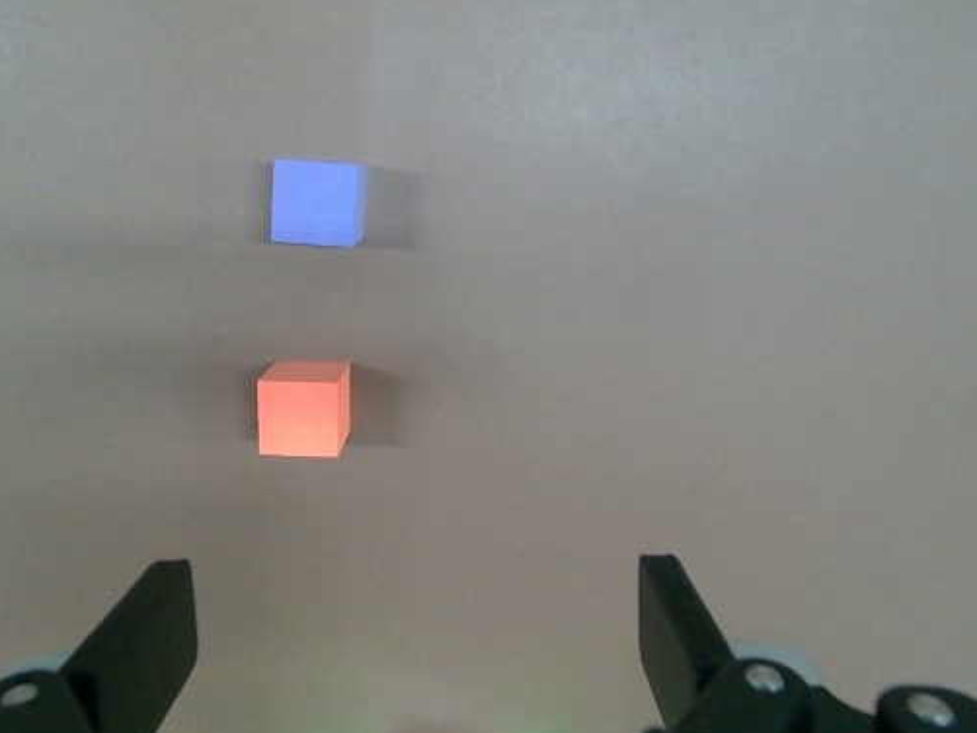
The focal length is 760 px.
Query: Is the purple block @ (318, 203) left or right of the robot hand?
Result: left
Query: The orange block @ (305, 410), left or right of the fingertips, and how much, in m?
Result: 0.110 meters left
Query: tell me up or down in the wrist image to point at the purple block @ (318, 203)
Result: up
